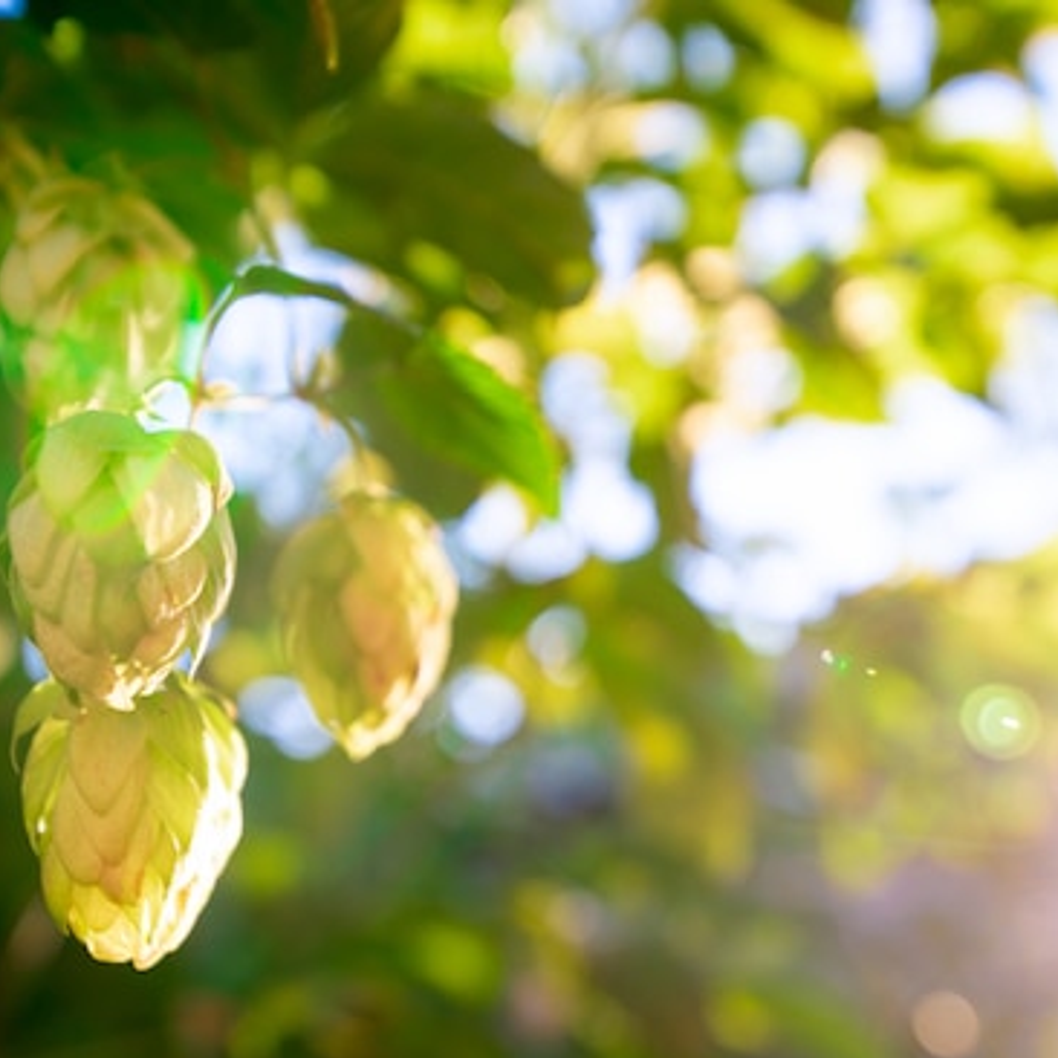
Work out how far the green hop cone at column 119, row 553 is from the camera's viewpoint. (in cm) -> 23
Give me the depth of the green leaf at column 446, row 200. (in cm) -> 31
What distance is the spot at pixel column 160, row 857 from the camera at? (in cm) -> 25
